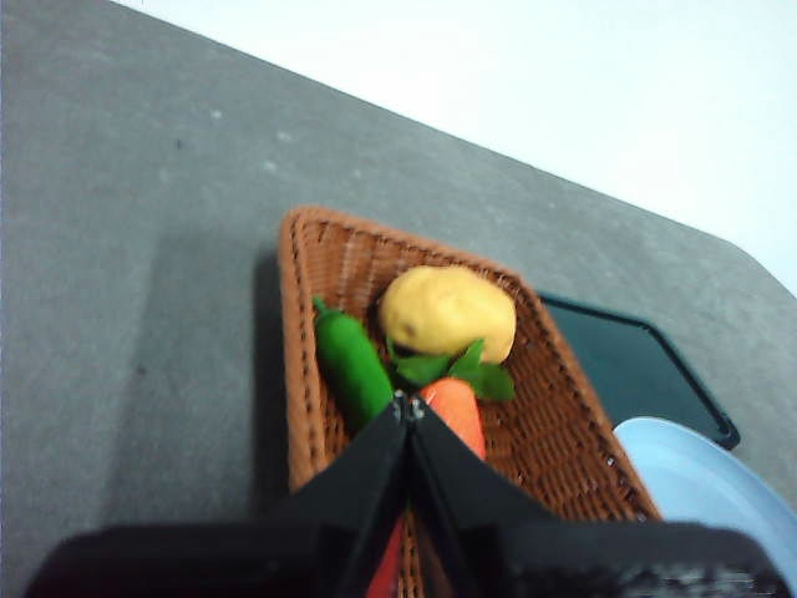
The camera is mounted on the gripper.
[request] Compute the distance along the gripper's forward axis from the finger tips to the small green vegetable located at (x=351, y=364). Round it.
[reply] 16 centimetres
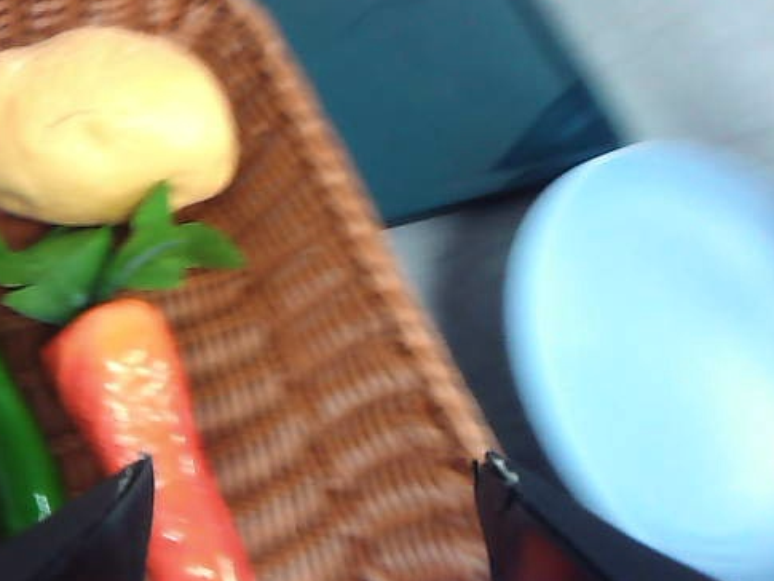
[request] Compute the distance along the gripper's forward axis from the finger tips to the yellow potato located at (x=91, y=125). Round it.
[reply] 12 centimetres
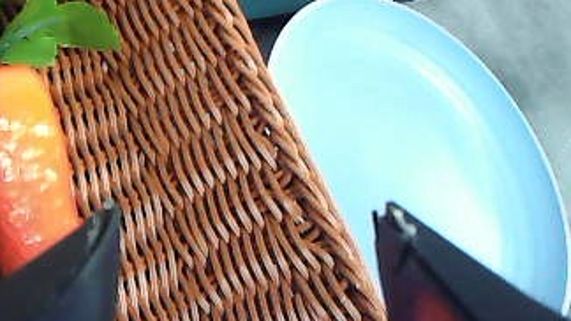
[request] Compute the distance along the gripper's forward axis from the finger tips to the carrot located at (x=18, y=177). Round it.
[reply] 11 centimetres
